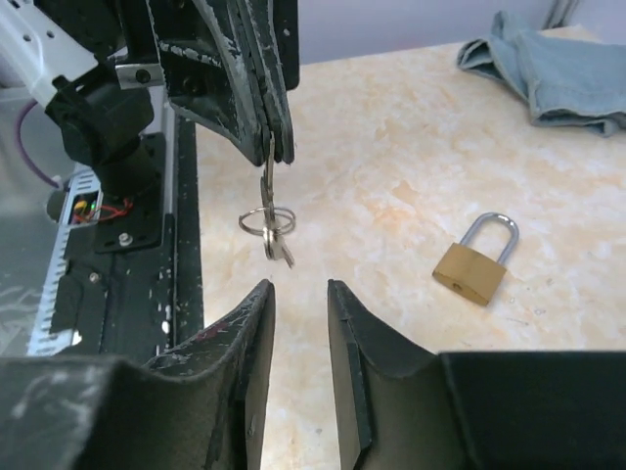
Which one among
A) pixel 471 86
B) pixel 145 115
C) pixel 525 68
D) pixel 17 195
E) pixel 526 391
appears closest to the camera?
pixel 526 391

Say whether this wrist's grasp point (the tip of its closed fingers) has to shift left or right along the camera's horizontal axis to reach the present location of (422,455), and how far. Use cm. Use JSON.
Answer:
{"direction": "right", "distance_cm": 1.7}

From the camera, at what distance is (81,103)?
0.340 meters

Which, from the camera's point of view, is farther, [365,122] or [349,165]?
[365,122]

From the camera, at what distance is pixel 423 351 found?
82 millimetres

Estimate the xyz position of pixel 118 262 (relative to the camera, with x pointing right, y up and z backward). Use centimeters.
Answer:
(-20.5, -2.6, -40.4)

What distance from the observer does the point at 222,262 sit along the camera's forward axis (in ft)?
1.323

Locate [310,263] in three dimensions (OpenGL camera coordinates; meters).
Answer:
(-0.002, -0.027, -0.398)

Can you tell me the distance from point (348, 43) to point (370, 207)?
40.4 centimetres

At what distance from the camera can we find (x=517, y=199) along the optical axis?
44.1 centimetres

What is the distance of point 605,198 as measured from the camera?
0.436 meters

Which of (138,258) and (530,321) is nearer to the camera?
(530,321)

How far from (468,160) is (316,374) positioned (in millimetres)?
330

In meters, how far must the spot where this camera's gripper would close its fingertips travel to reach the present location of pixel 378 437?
0.087

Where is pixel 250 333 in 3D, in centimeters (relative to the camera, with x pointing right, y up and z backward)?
(-1.5, -2.3, -9.4)

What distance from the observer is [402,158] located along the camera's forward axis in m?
0.491

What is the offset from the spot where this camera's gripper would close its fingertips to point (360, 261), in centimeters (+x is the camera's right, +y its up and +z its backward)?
(5.3, -0.4, -24.8)

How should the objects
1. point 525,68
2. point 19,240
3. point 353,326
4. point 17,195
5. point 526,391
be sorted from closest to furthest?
point 526,391, point 353,326, point 19,240, point 17,195, point 525,68

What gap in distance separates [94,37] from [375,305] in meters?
0.307

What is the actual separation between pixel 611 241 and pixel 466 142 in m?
0.202

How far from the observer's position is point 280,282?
0.385 meters

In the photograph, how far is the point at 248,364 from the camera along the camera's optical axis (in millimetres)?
87

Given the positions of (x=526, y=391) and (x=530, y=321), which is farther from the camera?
(x=530, y=321)

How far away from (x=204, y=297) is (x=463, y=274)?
0.821 ft

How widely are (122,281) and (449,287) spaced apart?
0.327 m

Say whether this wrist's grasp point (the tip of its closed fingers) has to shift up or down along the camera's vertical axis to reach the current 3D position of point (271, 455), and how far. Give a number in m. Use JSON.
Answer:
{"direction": "down", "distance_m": 0.147}

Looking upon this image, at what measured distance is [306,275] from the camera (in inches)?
15.35
